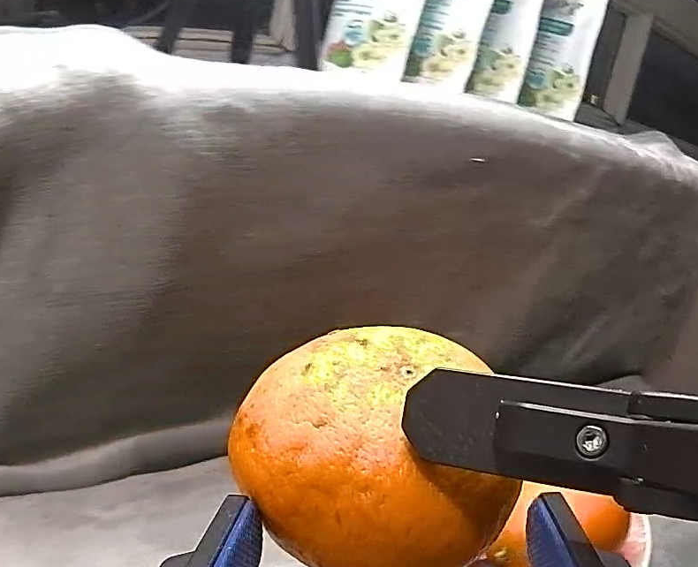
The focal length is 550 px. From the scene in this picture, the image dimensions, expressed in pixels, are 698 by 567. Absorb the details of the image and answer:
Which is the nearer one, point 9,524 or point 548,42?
point 9,524

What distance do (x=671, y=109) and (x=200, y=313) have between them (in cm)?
161.5

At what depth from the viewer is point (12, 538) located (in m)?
0.20

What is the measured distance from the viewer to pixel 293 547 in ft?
0.37

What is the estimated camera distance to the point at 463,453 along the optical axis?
96 millimetres

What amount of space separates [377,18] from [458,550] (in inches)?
15.67

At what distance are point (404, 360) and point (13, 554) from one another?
21.0 cm

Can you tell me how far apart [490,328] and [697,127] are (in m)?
1.61

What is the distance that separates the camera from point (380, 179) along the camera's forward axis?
0.832ft

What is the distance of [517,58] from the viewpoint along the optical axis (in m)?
0.45

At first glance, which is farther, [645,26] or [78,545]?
[645,26]

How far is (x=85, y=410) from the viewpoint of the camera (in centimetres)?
24.2

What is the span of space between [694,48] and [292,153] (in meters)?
1.58

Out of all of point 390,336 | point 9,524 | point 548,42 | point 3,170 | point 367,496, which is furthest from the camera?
point 548,42

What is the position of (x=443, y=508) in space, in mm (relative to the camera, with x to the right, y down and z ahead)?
(19, 46, 105)

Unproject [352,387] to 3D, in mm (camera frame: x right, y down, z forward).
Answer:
(1, 23, 117)

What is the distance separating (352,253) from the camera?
26.7cm

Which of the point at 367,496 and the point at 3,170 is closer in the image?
the point at 367,496

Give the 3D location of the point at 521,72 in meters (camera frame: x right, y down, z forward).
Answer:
(0.151, -0.196, 0.450)

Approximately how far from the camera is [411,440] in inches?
4.05

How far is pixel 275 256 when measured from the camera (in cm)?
24.6

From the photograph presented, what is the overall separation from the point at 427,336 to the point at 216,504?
0.17 meters

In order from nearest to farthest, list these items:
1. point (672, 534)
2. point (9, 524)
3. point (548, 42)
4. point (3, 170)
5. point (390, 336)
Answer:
1. point (390, 336)
2. point (3, 170)
3. point (9, 524)
4. point (672, 534)
5. point (548, 42)
